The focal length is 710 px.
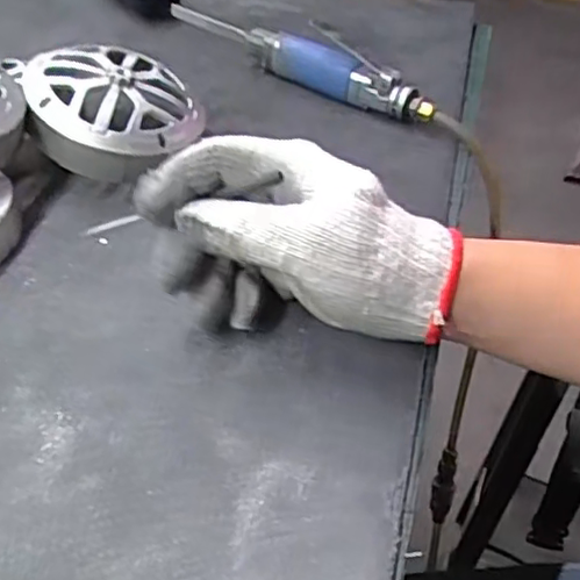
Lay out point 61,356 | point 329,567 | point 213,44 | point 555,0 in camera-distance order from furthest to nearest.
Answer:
point 555,0
point 213,44
point 61,356
point 329,567

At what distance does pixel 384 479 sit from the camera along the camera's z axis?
1.053 feet

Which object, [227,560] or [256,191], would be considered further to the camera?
[256,191]

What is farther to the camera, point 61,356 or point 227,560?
point 61,356

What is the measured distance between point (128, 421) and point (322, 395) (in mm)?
96

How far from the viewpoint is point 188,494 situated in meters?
0.31

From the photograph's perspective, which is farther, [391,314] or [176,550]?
[391,314]

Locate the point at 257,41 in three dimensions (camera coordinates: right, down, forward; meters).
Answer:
(-0.027, -0.203, 0.581)

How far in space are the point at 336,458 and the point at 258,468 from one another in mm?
37

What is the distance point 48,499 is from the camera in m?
0.31

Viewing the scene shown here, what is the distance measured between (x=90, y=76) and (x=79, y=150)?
0.06 m

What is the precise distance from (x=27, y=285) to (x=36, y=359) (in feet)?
0.20

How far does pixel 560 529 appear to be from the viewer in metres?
0.72

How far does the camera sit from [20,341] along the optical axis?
0.37m

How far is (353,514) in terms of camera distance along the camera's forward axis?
0.31m

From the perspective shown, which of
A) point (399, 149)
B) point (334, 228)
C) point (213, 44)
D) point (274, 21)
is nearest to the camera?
point (334, 228)

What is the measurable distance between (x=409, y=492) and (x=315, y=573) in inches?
2.33

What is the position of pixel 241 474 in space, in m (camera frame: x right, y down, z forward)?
(-0.022, 0.084, 0.320)

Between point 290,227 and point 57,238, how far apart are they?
17.6 centimetres

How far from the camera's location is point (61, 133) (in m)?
0.44

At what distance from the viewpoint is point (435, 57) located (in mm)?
641

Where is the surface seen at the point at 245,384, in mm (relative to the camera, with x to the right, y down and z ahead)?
(-22, 48, 358)

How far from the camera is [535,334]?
0.35 metres
